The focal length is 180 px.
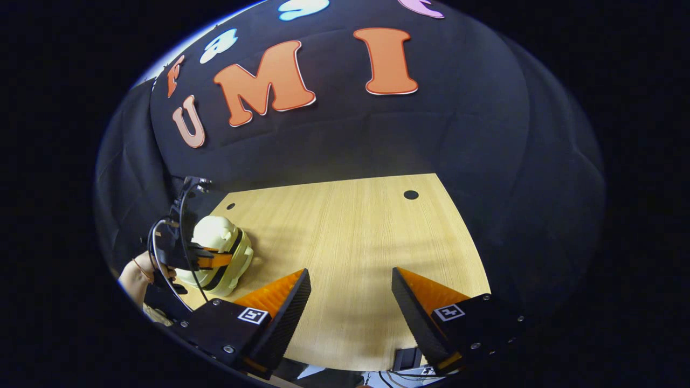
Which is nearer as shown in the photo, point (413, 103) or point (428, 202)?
point (413, 103)

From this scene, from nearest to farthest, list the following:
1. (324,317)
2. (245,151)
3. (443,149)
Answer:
1. (324,317)
2. (443,149)
3. (245,151)

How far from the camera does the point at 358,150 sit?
1.920 ft

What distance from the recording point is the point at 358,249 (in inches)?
17.10

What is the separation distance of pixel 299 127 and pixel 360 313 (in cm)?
61.9

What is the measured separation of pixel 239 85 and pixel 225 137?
26.0 centimetres

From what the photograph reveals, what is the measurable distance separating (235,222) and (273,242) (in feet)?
0.89

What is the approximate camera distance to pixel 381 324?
0.842 ft

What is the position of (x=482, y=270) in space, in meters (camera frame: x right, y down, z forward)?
(0.331, 0.196, 0.286)

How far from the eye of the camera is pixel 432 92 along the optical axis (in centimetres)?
38.2

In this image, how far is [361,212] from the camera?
546mm

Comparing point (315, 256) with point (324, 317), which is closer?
point (324, 317)

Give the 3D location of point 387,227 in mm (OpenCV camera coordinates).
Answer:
(118, 91, 474)

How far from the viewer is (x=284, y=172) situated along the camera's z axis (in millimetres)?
682

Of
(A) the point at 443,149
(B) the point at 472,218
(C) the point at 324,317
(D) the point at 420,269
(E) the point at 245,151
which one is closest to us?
(C) the point at 324,317

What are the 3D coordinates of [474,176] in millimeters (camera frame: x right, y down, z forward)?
(530, -107, 567)

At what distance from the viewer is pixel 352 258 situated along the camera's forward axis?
0.41m

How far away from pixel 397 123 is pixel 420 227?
36.9cm

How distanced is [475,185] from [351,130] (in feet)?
1.84

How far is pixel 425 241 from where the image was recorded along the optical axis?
40.9 centimetres

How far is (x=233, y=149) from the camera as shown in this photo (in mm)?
587

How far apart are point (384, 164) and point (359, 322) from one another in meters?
0.57

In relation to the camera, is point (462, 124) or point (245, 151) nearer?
point (462, 124)
